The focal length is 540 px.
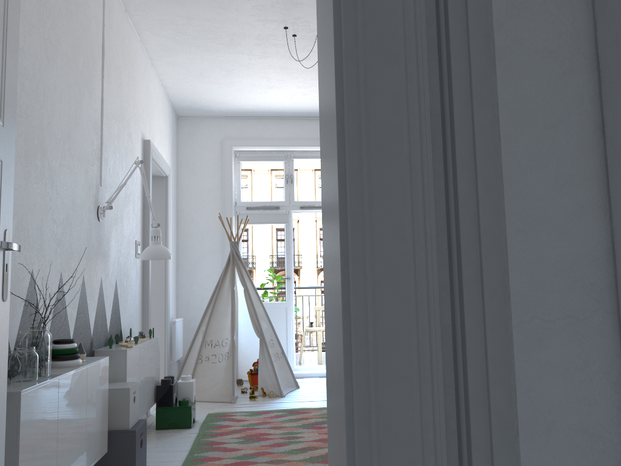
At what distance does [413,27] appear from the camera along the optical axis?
69 cm

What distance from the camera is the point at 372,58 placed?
0.68m

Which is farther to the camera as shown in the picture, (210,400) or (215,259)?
(215,259)

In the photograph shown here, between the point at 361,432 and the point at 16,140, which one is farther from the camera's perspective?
the point at 16,140

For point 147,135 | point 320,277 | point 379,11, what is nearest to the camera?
point 379,11

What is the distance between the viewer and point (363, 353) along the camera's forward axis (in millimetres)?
644

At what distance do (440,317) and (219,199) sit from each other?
214 inches

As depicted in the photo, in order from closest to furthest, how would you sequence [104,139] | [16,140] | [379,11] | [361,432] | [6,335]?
[361,432]
[379,11]
[6,335]
[16,140]
[104,139]

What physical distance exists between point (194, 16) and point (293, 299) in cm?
326

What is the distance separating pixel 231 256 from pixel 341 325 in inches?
182

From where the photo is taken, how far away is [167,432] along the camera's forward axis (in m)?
3.61

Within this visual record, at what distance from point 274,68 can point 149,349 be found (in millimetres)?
2686

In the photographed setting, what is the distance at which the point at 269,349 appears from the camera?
16.7 ft

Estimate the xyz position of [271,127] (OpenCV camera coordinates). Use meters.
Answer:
(-0.45, -1.26, 6.13)

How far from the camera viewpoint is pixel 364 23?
0.68 m

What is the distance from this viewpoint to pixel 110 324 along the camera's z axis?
3306 mm

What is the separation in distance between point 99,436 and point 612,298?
2.42 meters

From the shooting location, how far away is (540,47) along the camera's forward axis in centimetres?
69

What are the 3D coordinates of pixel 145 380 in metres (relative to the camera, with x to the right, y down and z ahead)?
(-1.06, 0.91, 3.45)

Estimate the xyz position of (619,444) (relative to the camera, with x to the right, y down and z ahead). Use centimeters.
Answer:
(37, 25, 65)

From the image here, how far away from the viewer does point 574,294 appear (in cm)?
66

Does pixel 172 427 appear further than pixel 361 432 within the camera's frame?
Yes

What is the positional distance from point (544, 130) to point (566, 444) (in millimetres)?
383
